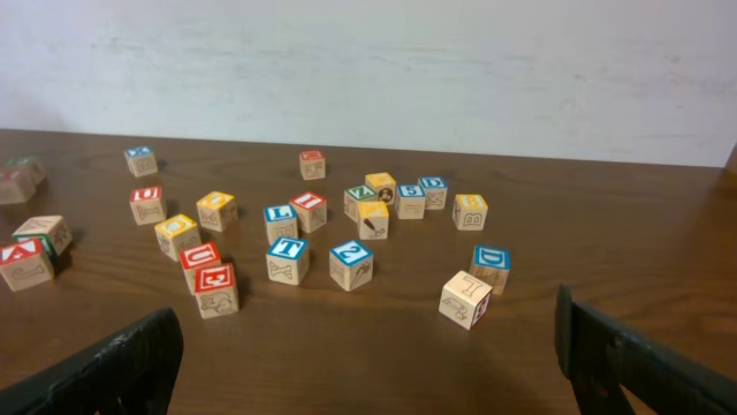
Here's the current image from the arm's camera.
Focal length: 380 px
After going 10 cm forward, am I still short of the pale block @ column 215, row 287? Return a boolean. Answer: true
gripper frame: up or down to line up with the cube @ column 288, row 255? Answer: down
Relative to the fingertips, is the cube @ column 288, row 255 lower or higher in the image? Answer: higher
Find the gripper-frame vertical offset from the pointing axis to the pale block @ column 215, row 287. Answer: down by 11.1 cm
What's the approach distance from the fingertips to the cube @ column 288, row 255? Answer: 21.2 cm
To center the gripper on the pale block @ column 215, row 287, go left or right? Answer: left
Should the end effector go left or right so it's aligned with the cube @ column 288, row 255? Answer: left
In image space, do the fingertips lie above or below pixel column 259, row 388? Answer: above
